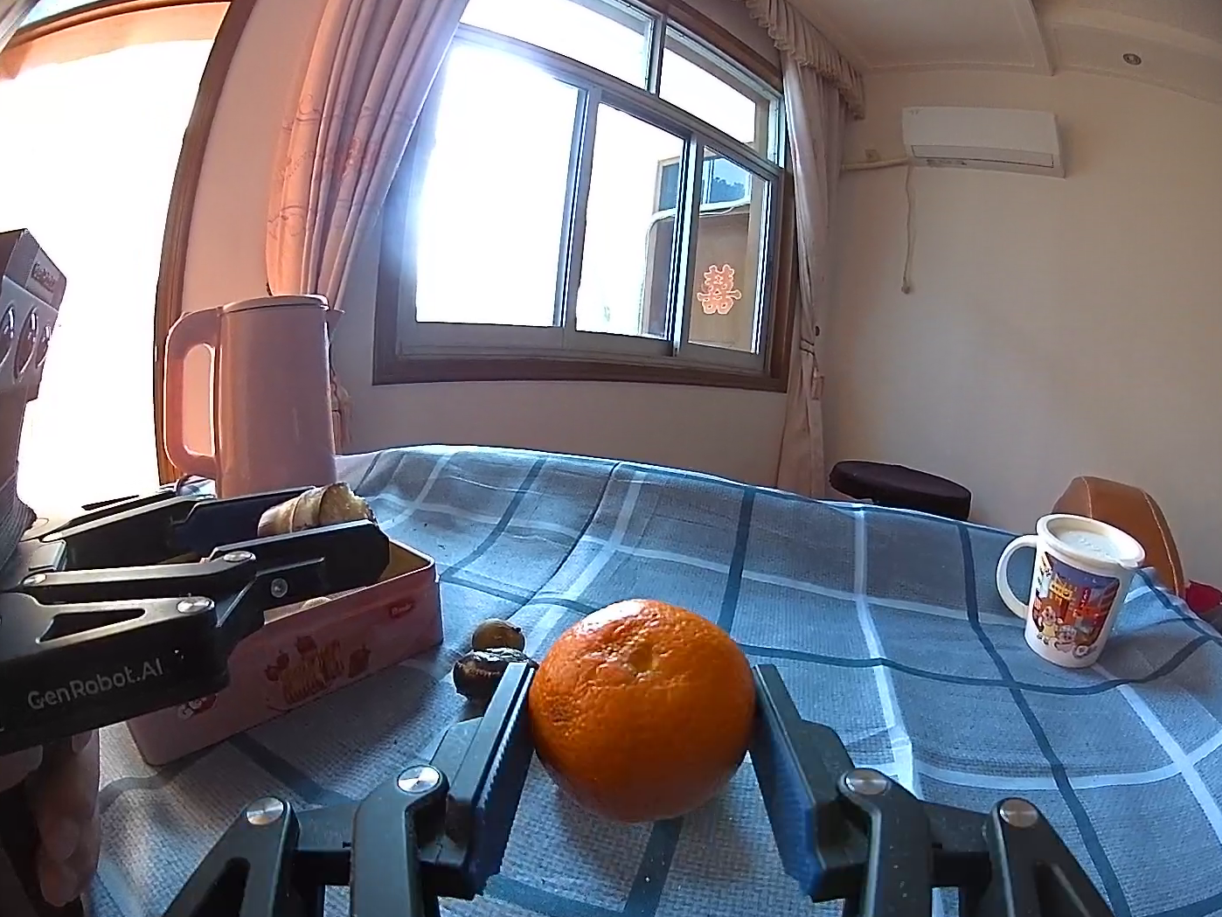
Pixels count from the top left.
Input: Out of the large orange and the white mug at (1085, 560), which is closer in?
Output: the large orange
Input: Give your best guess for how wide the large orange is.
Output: around 4.3 cm
